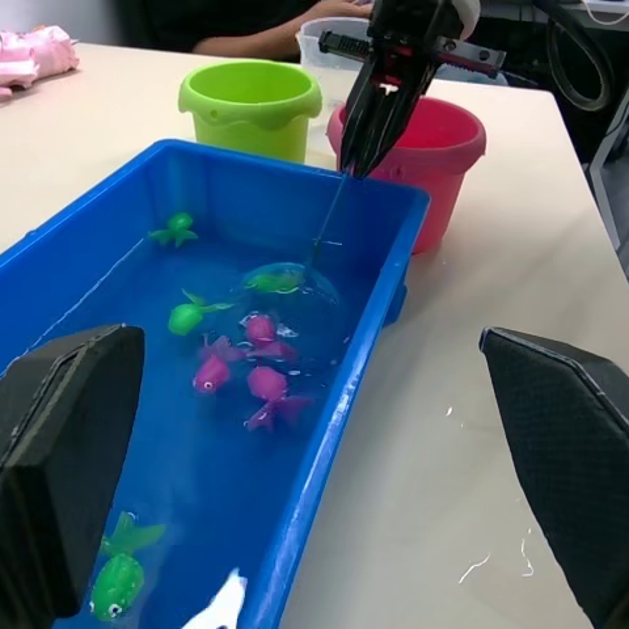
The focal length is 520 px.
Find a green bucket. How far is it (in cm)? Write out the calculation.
Location: (249, 105)
Opposite edges: (180, 90), (313, 117)
Apparent span = sqrt((313 - 180)**2 + (117 - 90)**2) = 136 px
Physical span ~ 10.5 cm
Distance from the camera = focal length * physical span / apparent span = 520 * 10.5 / 136 = 40.1 cm
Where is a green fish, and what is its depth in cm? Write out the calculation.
Location: (178, 226)
Opposite edges: (156, 240), (191, 223)
Apparent span = sqrt((191 - 156)**2 + (240 - 223)**2) = 39 px
Physical span ~ 2.9 cm
Distance from the camera = focal length * physical span / apparent span = 520 * 2.9 / 39 = 38.7 cm
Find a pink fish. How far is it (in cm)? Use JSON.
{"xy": [214, 372], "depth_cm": 27.6}
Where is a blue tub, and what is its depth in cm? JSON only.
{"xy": [235, 492], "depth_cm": 23.3}
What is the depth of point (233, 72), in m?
0.45
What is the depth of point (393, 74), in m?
0.30
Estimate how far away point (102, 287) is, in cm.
33.2
